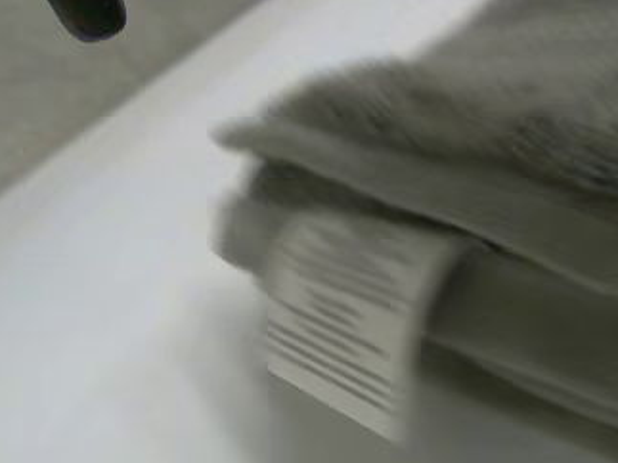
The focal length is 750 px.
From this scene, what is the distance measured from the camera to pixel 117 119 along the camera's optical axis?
635 mm

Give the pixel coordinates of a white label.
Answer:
[354,312]

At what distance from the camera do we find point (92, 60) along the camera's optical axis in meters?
0.64

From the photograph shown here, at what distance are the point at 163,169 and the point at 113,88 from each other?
0.14m

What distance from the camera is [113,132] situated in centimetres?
62.0

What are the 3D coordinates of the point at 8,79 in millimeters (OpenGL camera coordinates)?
(-236, 121, -619)

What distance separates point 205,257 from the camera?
46.9 cm

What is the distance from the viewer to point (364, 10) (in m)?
0.59

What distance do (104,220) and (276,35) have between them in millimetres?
209

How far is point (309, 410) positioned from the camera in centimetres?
36.7

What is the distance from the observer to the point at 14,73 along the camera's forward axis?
0.62 meters

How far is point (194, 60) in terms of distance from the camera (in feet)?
2.15

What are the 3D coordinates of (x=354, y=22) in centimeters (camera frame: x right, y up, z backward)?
(3.6, 16.3, -58.1)
